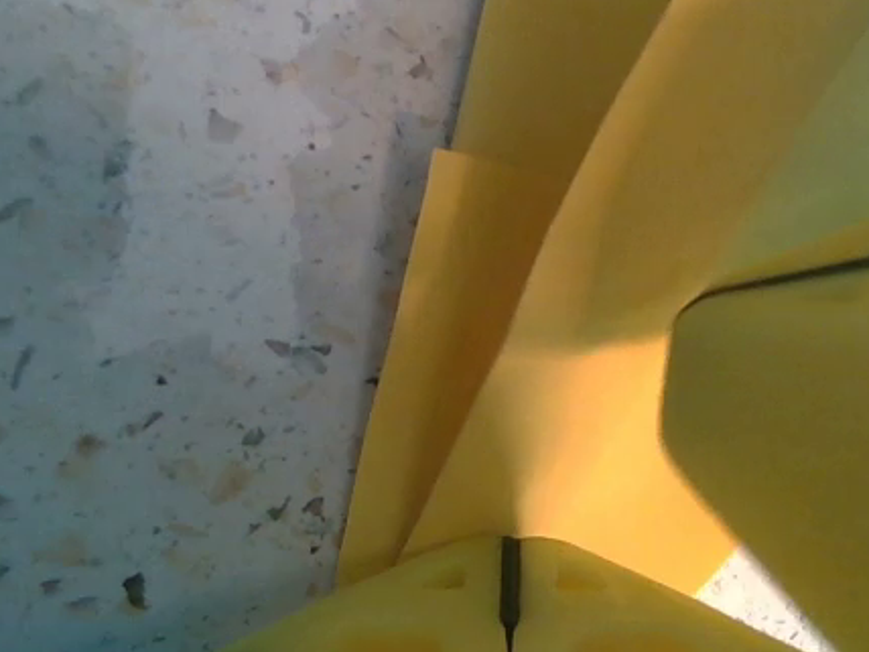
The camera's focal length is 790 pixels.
**Question:** Is the gripper lined up with the orange-yellow paper at (841, 88) to within 5 cm? (yes/no)
**Answer:** No.

**Question:** what depth is the orange-yellow paper at (841, 88) at
[centimetres]
**Answer:** 11.6 cm.

